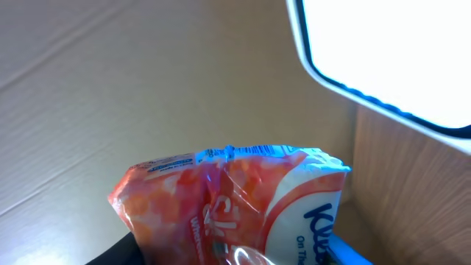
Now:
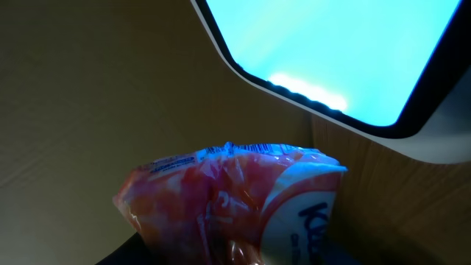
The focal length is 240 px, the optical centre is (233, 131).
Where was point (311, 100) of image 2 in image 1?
[383, 103]
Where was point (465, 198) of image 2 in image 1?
out of view
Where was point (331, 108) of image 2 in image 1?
[402, 111]
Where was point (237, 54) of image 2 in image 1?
[317, 60]
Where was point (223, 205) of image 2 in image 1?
moved
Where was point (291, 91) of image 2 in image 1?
[364, 94]
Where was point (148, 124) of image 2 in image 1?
[211, 115]
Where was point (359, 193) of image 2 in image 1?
[399, 202]
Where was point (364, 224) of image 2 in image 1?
[400, 235]
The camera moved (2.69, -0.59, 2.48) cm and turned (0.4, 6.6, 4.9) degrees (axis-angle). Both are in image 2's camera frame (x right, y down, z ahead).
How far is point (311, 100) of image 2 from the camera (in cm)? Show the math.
Same point in image 1: (383, 103)
Lens distortion: small
Without the rotation = (383, 103) rotated by (-0.4, -6.6, -4.9) degrees = (344, 96)
Disparity in x = 344 - 311 = 33 px
Pixels from centre = 344 - 233 = 111 px
Depth = (focal length * move right - pixels from centre * move ahead) / disparity = (240 * 2.69 - 111 * 2.48) / 33 = (645.6 - 275.28) / 33 = 370.32 / 33 = 11.2 cm
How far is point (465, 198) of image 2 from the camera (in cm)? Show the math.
Same point in image 1: out of view, so can't triangulate
Depth by eye ≈ 17.4 cm
